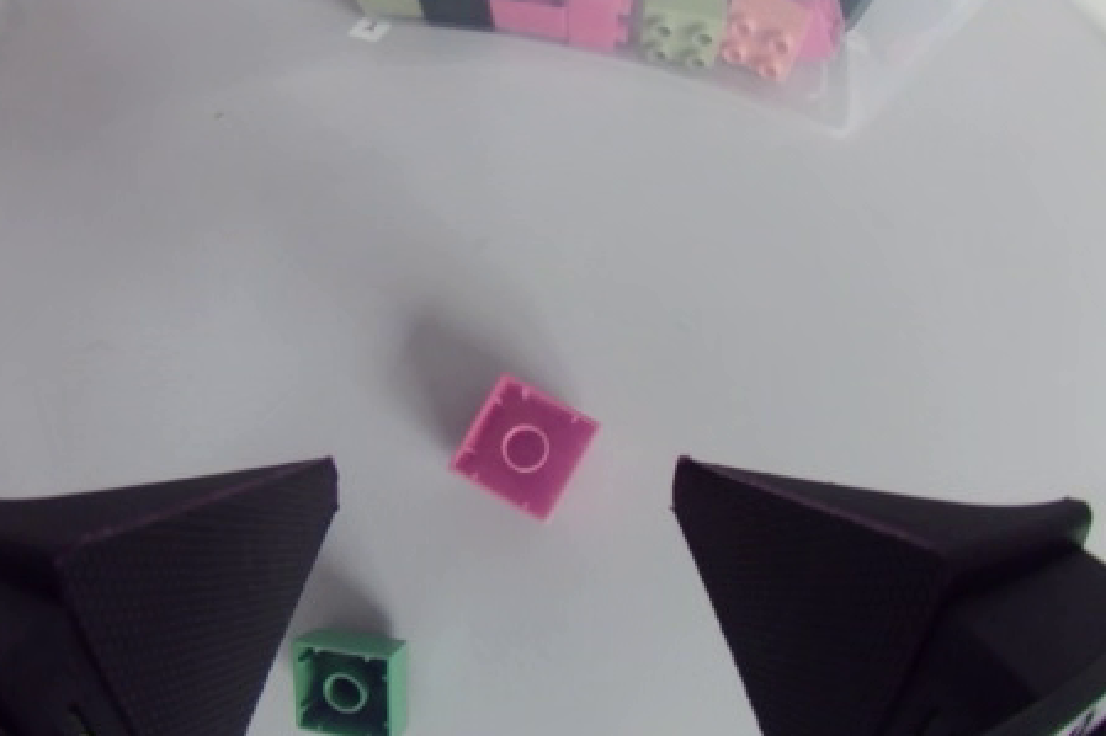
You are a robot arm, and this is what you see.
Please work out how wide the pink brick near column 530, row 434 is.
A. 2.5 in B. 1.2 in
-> B
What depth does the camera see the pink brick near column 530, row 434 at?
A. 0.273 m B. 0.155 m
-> B
